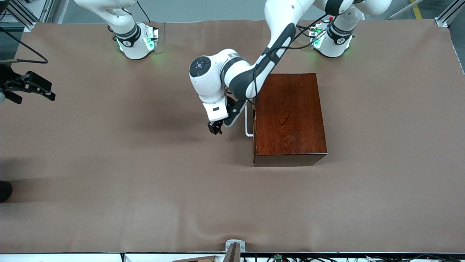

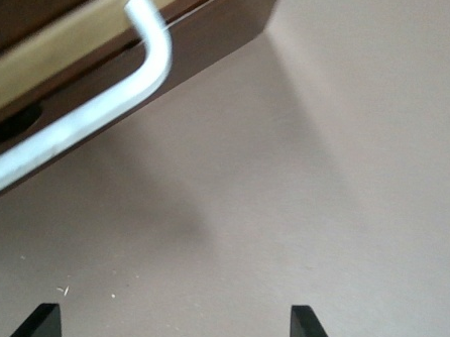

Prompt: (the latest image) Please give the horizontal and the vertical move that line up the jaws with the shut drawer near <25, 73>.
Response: 2.1 inches left, 4.0 inches up.

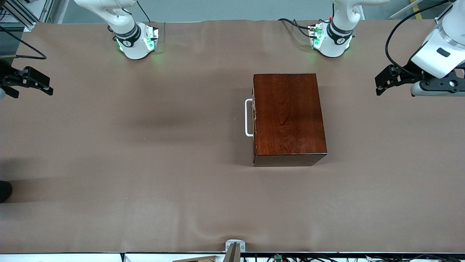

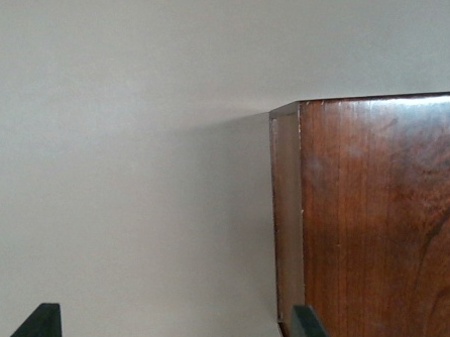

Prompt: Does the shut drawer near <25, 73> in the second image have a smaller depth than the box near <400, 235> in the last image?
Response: Yes.

